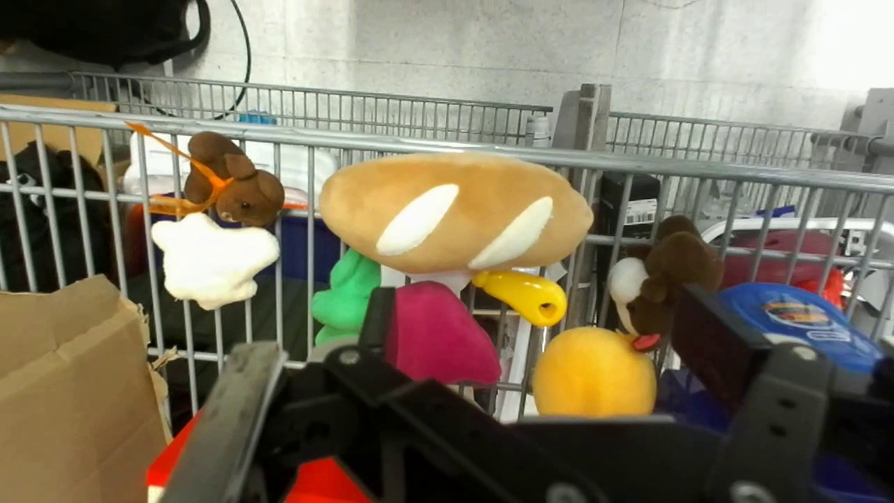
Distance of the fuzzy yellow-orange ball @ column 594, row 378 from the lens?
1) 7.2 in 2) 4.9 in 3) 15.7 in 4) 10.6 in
4
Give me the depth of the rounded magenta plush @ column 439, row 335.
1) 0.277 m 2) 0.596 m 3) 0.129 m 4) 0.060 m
1
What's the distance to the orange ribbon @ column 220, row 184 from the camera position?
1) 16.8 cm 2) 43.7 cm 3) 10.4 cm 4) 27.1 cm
4
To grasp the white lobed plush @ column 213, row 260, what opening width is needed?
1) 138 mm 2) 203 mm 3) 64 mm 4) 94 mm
3
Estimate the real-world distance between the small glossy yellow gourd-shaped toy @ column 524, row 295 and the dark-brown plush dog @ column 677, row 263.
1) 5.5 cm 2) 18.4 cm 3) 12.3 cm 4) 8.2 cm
4
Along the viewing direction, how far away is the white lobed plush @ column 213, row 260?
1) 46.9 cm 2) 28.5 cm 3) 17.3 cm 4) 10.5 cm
2
